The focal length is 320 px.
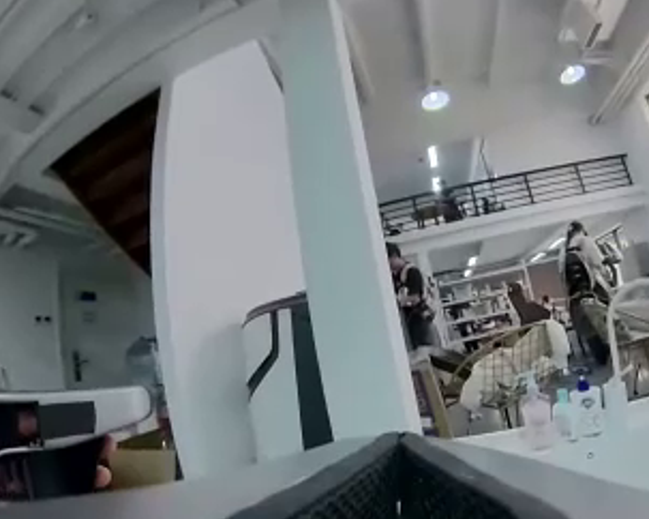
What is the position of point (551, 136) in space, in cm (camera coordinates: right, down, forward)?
(468.3, -274.7, 553.9)

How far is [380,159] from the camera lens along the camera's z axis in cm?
679.4

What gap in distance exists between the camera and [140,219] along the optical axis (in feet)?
8.487

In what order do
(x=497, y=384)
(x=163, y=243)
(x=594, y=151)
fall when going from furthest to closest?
(x=594, y=151) → (x=163, y=243) → (x=497, y=384)

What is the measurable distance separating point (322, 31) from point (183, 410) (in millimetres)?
1545

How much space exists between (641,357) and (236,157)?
296.8cm

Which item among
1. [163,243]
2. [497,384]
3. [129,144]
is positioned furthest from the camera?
[129,144]

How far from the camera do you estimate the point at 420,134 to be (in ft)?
21.271

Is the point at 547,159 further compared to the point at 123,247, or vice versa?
the point at 547,159

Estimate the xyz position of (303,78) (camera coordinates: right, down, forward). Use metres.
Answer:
(-0.091, -0.604, 1.031)

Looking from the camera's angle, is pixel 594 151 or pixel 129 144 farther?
pixel 594 151

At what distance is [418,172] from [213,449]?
638.8cm

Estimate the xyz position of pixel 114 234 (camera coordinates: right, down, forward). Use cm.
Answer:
(-186.3, -22.5, 275.1)

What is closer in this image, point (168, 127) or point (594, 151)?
point (168, 127)

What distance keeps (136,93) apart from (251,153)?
2.843 feet

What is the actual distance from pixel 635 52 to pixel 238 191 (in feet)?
21.466

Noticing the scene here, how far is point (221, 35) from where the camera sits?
56.46 inches

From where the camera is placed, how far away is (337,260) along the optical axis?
87.3 cm

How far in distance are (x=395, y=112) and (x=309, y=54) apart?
629.7cm

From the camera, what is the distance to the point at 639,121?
4.218 metres

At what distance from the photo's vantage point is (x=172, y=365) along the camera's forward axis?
1.309m

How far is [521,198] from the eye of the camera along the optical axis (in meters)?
5.723

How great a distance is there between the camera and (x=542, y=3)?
12.533 ft
